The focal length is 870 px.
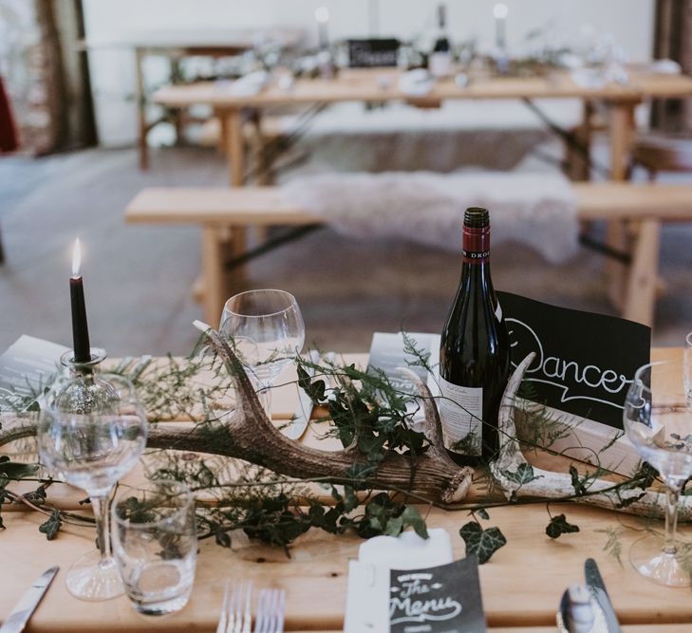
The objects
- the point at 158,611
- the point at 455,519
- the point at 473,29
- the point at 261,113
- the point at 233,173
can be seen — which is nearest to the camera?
the point at 158,611

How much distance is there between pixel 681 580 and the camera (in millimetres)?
886

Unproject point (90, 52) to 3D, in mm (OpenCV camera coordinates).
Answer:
(-1919, -1983, 6504)

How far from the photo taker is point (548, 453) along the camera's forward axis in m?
1.15

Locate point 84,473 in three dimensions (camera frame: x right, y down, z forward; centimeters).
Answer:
(-26, 15, 85)

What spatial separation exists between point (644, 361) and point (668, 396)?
51mm

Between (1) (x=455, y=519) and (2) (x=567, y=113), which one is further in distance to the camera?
(2) (x=567, y=113)

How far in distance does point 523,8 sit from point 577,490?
230 inches

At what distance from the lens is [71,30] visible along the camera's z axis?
6.36m

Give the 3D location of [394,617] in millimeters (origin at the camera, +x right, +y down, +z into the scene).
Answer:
(47, 292, 839)

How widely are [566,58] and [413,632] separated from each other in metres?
3.68

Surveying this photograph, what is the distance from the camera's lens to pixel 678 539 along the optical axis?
96 cm

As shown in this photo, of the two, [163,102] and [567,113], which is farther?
[567,113]

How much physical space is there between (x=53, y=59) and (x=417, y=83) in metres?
3.72

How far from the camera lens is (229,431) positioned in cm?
99

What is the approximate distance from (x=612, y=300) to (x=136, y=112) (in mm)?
4280

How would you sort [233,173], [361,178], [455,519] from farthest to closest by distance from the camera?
[233,173] > [361,178] > [455,519]

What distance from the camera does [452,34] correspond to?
20.6ft

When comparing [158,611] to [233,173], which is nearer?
[158,611]

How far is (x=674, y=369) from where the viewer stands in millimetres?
1037

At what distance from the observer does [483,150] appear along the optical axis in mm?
4438

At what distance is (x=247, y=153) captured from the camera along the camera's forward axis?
220 inches

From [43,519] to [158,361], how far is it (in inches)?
15.8
